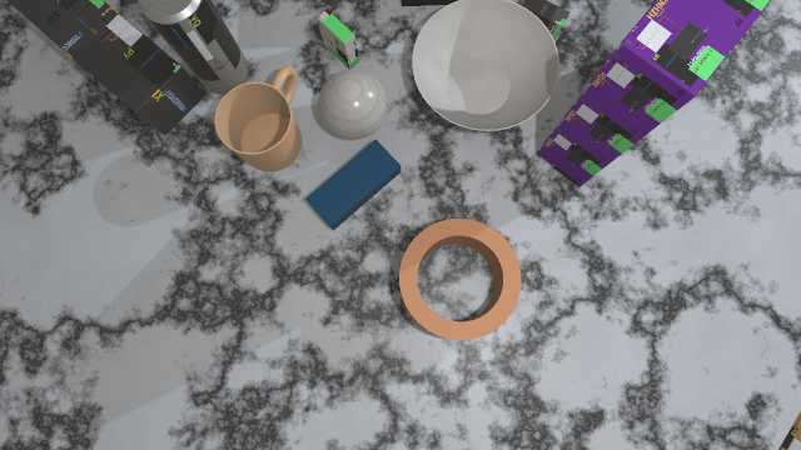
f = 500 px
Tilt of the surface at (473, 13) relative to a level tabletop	57°
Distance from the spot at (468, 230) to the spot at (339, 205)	12.6 centimeters
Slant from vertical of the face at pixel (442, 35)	37°
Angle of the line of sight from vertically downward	11°
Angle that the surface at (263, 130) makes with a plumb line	90°
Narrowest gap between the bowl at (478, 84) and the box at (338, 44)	5.9 centimeters
